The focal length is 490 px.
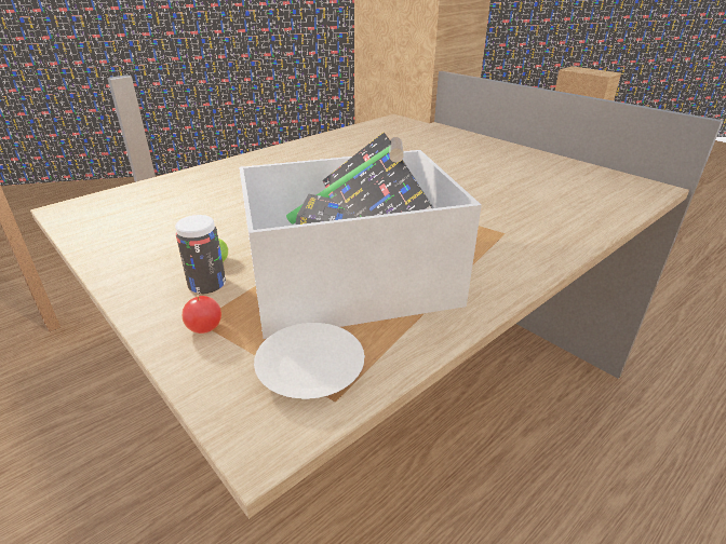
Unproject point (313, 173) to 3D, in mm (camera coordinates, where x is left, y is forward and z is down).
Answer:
(107, 1052, -214)

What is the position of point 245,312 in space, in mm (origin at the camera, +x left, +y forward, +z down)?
(231, 952, 80)

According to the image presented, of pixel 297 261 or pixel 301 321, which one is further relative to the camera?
pixel 301 321

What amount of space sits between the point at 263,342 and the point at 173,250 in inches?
17.87

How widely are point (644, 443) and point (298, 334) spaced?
4.408 ft

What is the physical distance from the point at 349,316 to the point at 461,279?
8.85 inches

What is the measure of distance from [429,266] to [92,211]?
3.268 feet

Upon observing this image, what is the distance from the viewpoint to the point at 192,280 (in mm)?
981

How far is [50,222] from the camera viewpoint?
4.186ft

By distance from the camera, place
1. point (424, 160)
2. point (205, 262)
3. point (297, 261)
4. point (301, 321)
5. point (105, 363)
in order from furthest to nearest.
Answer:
point (105, 363) > point (424, 160) > point (205, 262) > point (301, 321) > point (297, 261)

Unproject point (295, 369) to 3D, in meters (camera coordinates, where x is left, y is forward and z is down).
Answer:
(0.113, 0.815, 0.164)

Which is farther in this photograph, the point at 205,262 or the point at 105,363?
the point at 105,363

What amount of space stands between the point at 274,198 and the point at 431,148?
2.913 ft

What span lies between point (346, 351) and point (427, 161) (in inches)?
17.96

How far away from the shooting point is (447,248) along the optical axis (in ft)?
2.905

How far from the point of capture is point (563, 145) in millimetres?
1685

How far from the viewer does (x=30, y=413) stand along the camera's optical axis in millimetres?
1683

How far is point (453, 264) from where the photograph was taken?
90.9 centimetres

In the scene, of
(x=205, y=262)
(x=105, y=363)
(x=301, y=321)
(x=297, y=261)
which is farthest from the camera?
(x=105, y=363)

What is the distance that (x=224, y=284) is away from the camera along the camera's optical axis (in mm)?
1024

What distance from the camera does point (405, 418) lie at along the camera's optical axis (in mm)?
1690

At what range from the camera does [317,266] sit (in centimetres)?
83.2

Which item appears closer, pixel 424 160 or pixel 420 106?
pixel 424 160
